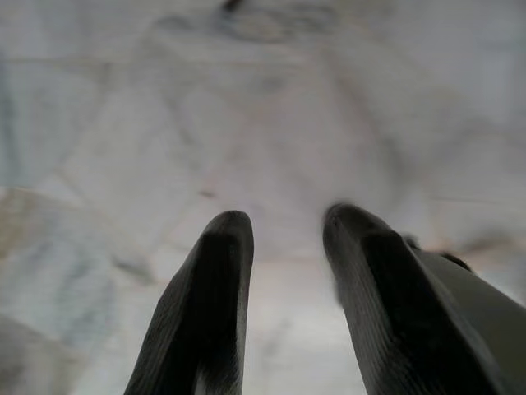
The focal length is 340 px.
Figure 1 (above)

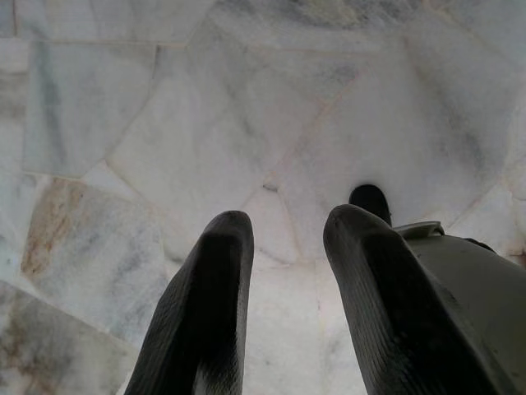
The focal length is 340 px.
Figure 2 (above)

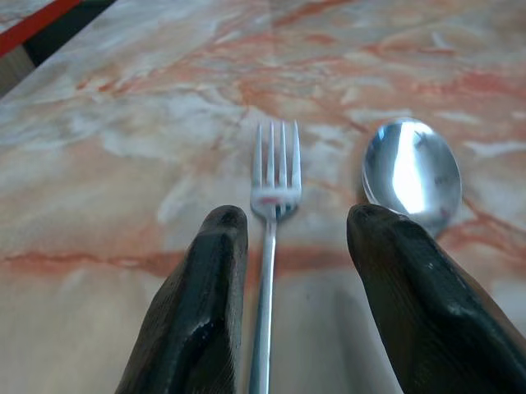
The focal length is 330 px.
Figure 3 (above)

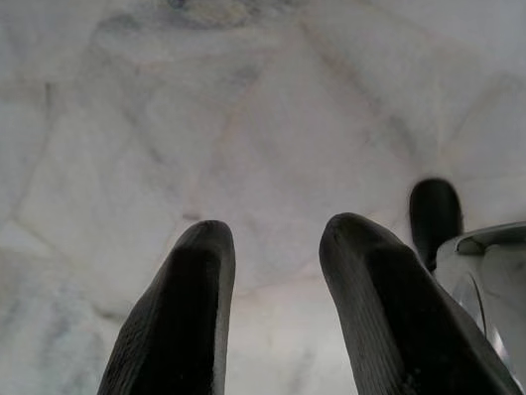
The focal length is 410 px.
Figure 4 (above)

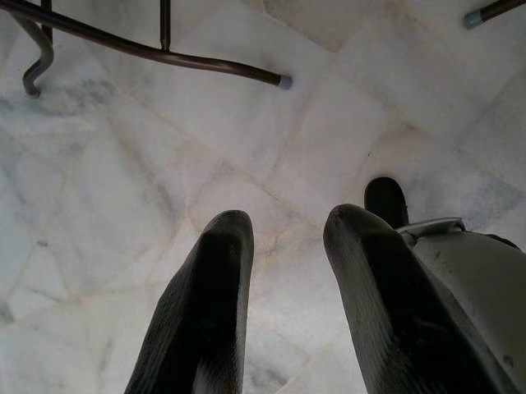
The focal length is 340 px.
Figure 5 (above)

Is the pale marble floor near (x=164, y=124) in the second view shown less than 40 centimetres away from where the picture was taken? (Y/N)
N
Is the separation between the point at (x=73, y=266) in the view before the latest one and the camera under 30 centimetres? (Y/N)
N
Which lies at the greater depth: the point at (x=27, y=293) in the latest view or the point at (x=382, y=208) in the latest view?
The point at (x=27, y=293) in the latest view
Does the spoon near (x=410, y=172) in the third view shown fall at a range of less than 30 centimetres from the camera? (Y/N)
Y
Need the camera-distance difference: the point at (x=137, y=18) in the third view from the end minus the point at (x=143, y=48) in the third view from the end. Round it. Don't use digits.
Six centimetres
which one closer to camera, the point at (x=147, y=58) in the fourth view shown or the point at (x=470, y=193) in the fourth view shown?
The point at (x=470, y=193) in the fourth view shown
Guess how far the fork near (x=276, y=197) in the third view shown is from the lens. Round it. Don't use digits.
Fourteen centimetres
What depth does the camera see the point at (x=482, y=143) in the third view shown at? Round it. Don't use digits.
Sixteen centimetres
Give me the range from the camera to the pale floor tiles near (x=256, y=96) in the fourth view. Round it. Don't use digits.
Sixty-seven centimetres
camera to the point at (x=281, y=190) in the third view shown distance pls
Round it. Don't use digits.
Fifteen centimetres
